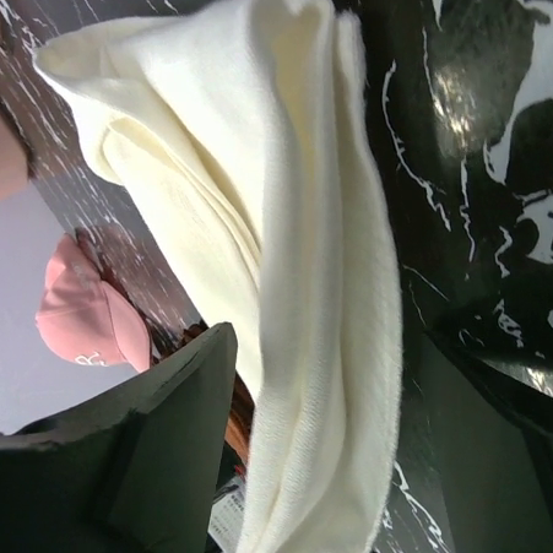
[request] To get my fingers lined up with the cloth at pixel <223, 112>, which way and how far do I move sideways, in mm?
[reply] left by 24mm
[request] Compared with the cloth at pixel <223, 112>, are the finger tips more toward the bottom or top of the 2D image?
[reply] bottom
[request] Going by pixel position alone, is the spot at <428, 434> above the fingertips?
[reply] no
